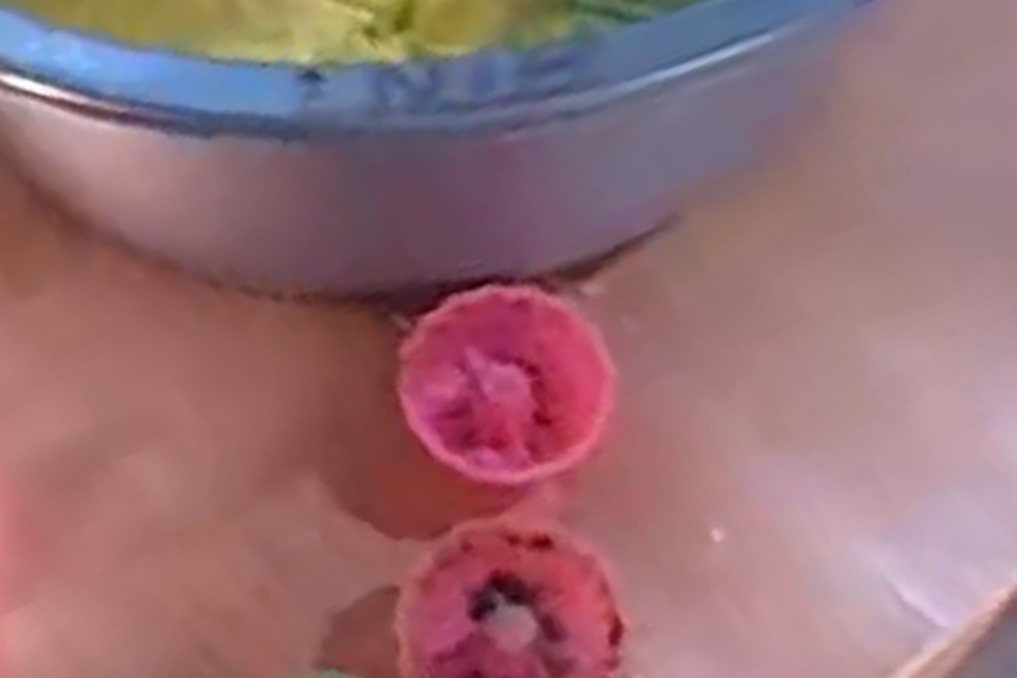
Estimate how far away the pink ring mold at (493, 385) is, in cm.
52.4
